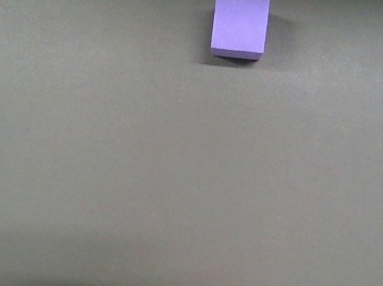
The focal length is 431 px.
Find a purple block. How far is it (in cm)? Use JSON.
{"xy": [240, 26], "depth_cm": 48.8}
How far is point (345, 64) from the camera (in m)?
0.544
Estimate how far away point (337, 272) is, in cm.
59.2
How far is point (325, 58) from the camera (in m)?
0.543
